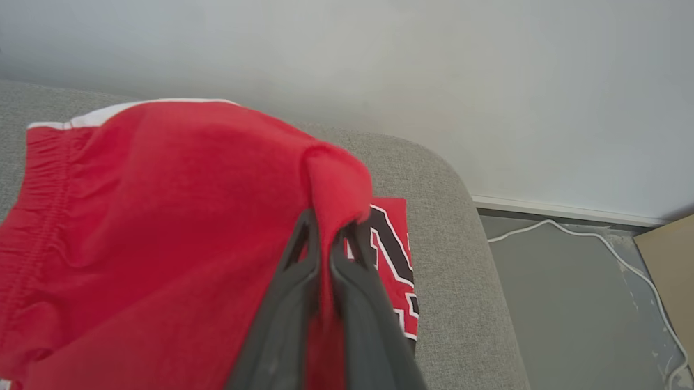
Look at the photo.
**Question:** Depth estimate for the spot at pixel (474, 37), please.
**Answer:** 376 millimeters

**Question:** What's the camera's distance to the spot at pixel (327, 1)?
**Answer:** 329 millimeters

**Question:** Judging from the image, how far is the spot at pixel (474, 37) from the spot at pixel (256, 0)?
**Answer:** 237 millimeters

**Question:** How far from the camera would you say the spot at pixel (445, 30) is?
**Answer:** 367 millimeters

**Question:** Any idea how far the spot at pixel (445, 30) is from the spot at pixel (215, 8)?
**Answer:** 241 millimeters

**Question:** What is the depth value of the spot at pixel (460, 16)?
**Answer:** 353 millimeters

**Question:** the spot at pixel (256, 0) further than 700 millimeters from cam
**Answer:** no

